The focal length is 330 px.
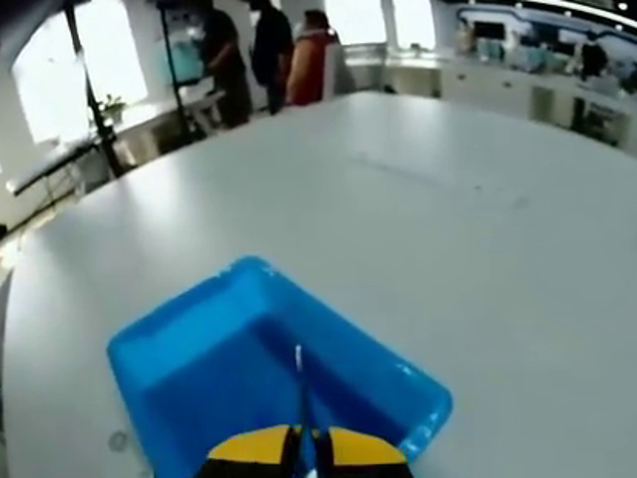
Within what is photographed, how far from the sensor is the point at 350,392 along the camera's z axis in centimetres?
17.9

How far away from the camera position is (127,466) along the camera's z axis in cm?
14.5

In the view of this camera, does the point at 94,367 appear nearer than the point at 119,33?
Yes

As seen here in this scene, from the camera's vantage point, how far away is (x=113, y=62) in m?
2.89

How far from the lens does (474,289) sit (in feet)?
0.82

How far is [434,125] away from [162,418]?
2.376 ft

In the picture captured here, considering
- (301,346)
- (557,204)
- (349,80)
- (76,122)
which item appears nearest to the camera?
(301,346)

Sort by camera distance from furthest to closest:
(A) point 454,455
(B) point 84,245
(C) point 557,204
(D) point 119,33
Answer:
(D) point 119,33 > (B) point 84,245 > (C) point 557,204 > (A) point 454,455

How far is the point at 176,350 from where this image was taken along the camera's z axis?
8.00 inches

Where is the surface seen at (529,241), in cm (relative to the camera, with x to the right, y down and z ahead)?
(22.3, -0.2, 29.5)

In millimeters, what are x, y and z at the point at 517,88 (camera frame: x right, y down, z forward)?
(1374, -1070, 1794)

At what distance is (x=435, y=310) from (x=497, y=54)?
194.82 inches

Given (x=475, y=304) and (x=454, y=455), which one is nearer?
(x=454, y=455)

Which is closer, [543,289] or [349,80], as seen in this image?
[543,289]

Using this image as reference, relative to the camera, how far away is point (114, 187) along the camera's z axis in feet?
2.04

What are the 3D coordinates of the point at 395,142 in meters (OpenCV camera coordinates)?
(0.144, -0.181, 0.583)

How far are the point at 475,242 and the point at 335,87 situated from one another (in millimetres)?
1386

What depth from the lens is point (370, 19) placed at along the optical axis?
4.33 m

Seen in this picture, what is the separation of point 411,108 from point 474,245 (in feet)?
2.20

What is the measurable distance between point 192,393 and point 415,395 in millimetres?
147

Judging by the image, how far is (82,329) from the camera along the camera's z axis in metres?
0.26

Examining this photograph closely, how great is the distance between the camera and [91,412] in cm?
17.9

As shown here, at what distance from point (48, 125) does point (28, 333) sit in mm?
3916
